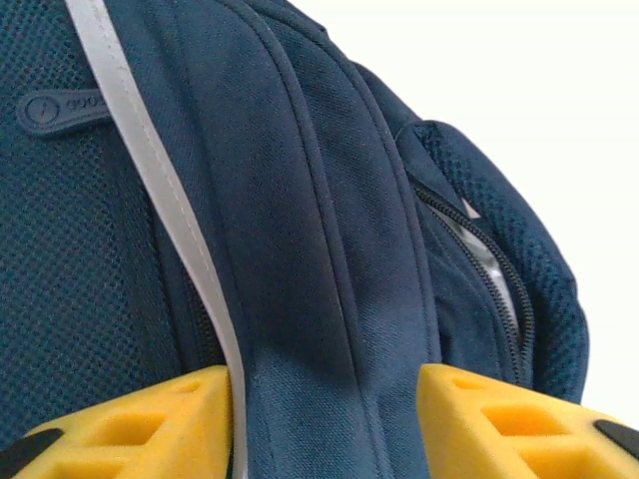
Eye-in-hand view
[request] Camera-wise, the spot at pixel x=45, y=223 or the spot at pixel x=480, y=84, which is closer? Use a full sentence.
[reply] Between the spot at pixel x=45, y=223 and the spot at pixel x=480, y=84, the one closer to the camera is the spot at pixel x=45, y=223.
[request] Find the depth of the spot at pixel x=345, y=329. (in cm) Roughly is fine. Use a full sentence.
[reply] The distance between the lens and the spot at pixel x=345, y=329 is 9 cm.
[request] How far is the spot at pixel x=500, y=368 beyond the spot at pixel x=326, y=243 as seen from the camera, in cm? Roughly is fine. Use a full sentence.
[reply] How much farther the spot at pixel x=500, y=368 is than the spot at pixel x=326, y=243 from the camera: 4 cm.
[request] Find the real distance, not the image one, between the spot at pixel x=345, y=329 and the spot at pixel x=500, y=368. (in cm) Roughly is fine. Use a full sentence.
[reply] From the spot at pixel x=345, y=329 to the spot at pixel x=500, y=368 it is 7 cm.
[request] Work out how far the spot at pixel x=133, y=183 is from the camera's viewpoint. (in cm) Roughly is fine. Use a full sentence.
[reply] The camera sees the spot at pixel x=133, y=183 at a depth of 9 cm.
[request] What is the distance between the camera and the spot at pixel x=208, y=148, in cm? Roughly is fine. Use a full sentence.
[reply] The spot at pixel x=208, y=148 lies at roughly 9 cm from the camera.
